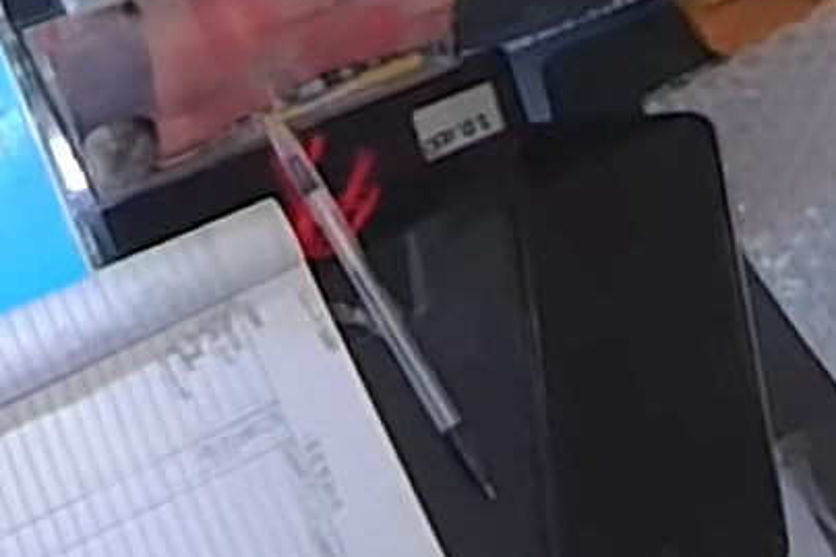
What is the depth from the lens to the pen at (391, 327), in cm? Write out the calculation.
Opposite edges: (265, 114), (495, 495)
True size across the line of sight ≈ 16.0 cm
Size in pixels = sqrt((495 - 265)^2 + (495 - 114)^2) = 445 px
Focal length ≈ 1470 px
Depth = focal length * true size / size in pixels = 1470 * 16.0 / 445 = 52.9 cm
